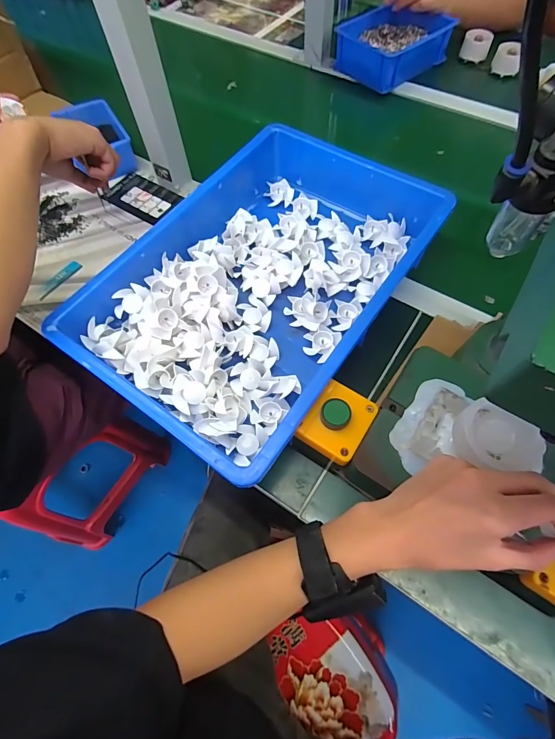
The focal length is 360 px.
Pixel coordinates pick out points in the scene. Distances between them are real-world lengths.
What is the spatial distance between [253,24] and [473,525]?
1083mm

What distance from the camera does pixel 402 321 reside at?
1.572 feet

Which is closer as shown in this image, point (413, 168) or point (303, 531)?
point (303, 531)

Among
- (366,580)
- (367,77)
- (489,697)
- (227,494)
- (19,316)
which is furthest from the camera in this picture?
(489,697)

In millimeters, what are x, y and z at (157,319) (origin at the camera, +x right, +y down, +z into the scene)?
(-138, -58, 419)

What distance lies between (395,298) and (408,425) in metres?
0.21

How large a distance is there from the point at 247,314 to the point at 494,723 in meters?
1.15

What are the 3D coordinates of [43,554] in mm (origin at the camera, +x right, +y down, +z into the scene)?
(-675, 534, 1051)

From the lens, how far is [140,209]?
0.57m

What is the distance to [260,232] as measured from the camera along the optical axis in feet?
1.65

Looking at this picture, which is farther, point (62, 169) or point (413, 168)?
point (413, 168)

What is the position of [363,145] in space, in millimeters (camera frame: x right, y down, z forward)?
(220, -572, 931)

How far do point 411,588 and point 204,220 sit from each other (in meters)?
0.49

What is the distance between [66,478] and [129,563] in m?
0.32

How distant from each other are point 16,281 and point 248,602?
350 mm

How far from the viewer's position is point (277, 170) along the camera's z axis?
577mm

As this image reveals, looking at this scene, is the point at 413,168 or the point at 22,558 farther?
the point at 22,558

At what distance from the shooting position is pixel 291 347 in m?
0.45

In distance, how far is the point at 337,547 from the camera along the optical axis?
0.29 meters

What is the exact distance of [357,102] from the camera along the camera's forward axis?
837mm

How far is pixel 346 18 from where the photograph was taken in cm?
71.4

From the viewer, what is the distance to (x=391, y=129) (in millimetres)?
874

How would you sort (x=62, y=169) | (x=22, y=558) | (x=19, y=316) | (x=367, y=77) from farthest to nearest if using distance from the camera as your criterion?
(x=22, y=558) → (x=367, y=77) → (x=19, y=316) → (x=62, y=169)
